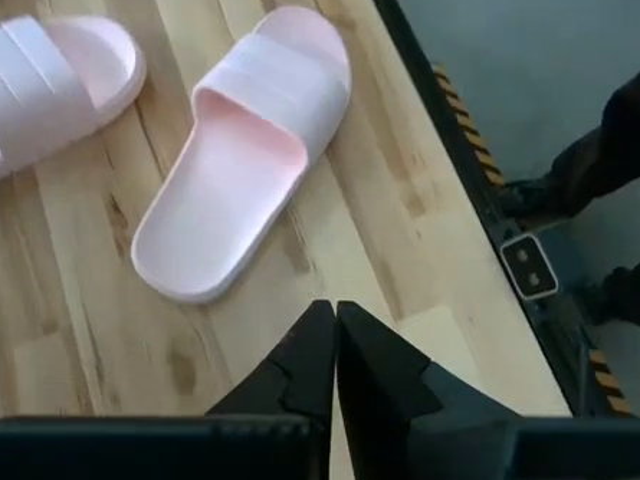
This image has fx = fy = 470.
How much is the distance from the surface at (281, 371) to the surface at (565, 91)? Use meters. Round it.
1.61
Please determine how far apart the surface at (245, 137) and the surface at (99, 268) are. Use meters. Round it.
0.15
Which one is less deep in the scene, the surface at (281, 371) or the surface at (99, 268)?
surface at (281, 371)
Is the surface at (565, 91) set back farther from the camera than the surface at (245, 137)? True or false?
True
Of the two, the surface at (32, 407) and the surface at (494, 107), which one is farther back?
surface at (494, 107)
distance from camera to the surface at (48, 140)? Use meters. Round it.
0.34
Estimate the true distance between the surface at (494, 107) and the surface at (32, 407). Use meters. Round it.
1.38
